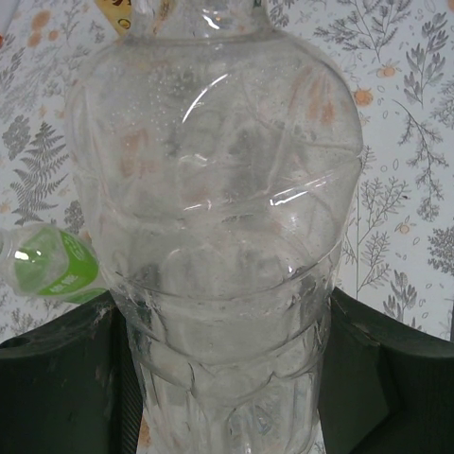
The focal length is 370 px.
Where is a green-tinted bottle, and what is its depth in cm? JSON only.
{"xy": [43, 260], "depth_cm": 30.7}
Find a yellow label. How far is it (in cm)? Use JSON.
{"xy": [118, 19], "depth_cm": 44.0}
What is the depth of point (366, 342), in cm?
8.5
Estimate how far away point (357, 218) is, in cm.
34.9
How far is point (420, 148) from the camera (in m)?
0.349
